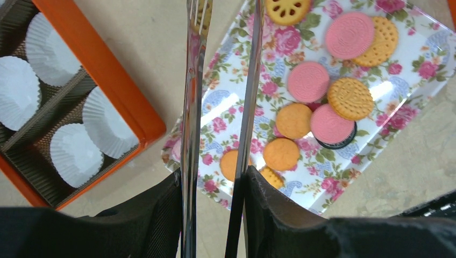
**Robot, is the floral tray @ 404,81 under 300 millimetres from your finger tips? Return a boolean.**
True

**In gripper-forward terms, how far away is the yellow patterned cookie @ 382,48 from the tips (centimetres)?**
13.3 centimetres along the approach axis.

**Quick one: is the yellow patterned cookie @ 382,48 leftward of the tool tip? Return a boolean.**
False

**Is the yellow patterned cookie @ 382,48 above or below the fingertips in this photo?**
The yellow patterned cookie @ 382,48 appears above the fingertips in the photo.

